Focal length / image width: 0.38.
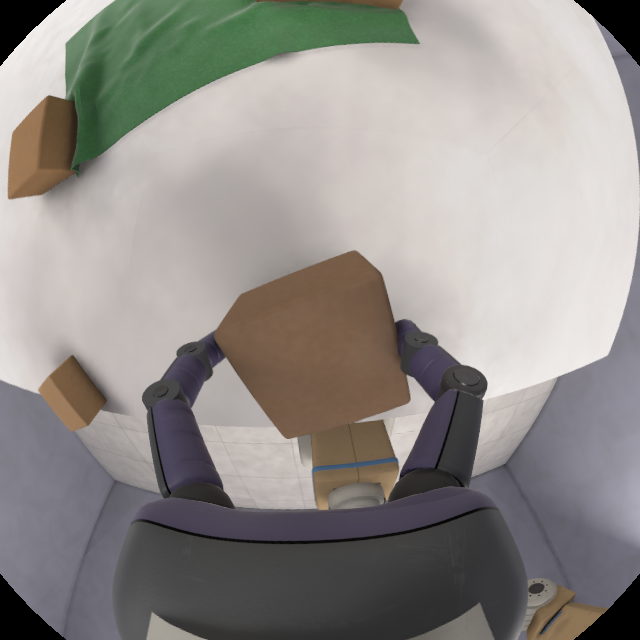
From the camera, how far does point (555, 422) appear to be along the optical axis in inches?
59.28

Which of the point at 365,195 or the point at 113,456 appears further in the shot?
the point at 113,456

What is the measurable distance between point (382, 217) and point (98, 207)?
28.4cm

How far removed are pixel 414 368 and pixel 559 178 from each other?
0.34m

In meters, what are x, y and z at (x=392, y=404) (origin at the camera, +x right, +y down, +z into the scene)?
(0.044, 0.052, 0.140)

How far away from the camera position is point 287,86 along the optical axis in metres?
0.14

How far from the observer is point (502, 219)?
193 mm

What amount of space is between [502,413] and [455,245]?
2.24m

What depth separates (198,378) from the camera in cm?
9.9

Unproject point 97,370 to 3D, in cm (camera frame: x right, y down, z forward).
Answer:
(-31.2, 7.1, 24.0)

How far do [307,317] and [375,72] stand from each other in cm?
22.3

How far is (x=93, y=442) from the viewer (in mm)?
1602

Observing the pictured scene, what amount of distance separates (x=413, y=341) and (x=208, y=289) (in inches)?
7.10

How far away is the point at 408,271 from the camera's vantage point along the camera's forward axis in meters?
0.21

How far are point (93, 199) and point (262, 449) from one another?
5.754 ft

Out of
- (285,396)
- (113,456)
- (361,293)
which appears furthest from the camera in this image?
(113,456)

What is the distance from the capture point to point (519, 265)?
214 mm

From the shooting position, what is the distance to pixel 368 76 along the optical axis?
0.14 meters

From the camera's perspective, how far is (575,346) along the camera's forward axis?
11.07 inches

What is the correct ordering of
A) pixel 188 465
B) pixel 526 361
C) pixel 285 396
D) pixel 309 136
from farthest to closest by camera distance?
pixel 526 361, pixel 309 136, pixel 285 396, pixel 188 465

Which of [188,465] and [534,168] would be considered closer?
[188,465]

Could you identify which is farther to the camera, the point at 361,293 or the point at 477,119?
the point at 477,119

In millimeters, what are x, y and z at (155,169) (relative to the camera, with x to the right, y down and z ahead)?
(-148, -135, 157)
